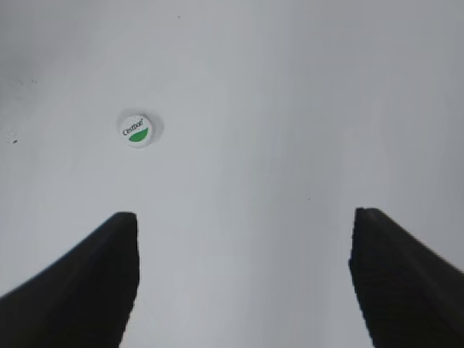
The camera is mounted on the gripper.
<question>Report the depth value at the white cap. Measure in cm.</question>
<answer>I'd say 39.1 cm.</answer>
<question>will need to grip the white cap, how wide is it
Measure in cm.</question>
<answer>About 3.0 cm across.</answer>
